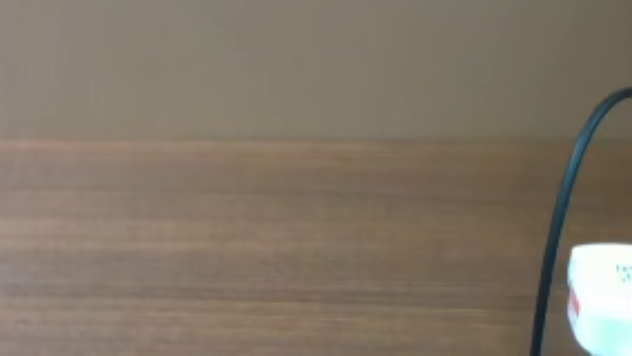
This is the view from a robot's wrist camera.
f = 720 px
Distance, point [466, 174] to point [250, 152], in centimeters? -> Around 19 centimeters.
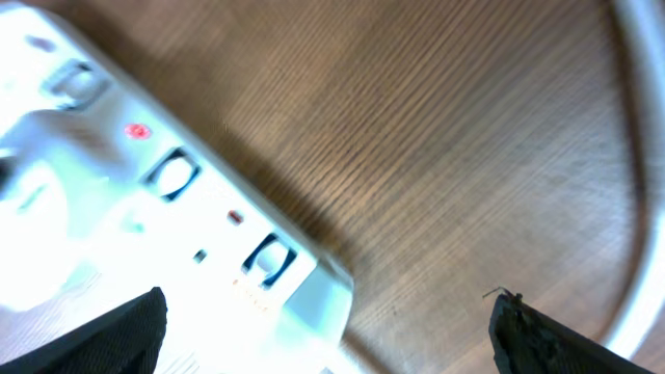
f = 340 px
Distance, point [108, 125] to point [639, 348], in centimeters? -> Around 25 centimeters.
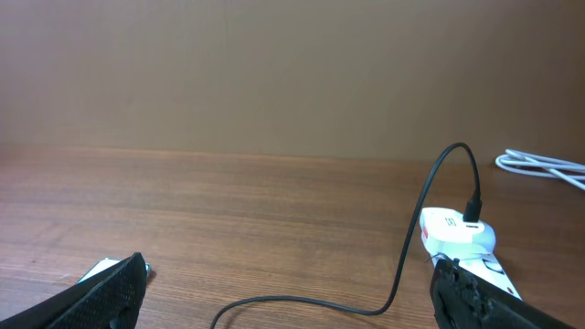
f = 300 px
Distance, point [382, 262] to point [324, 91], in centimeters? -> Around 35 centimeters.
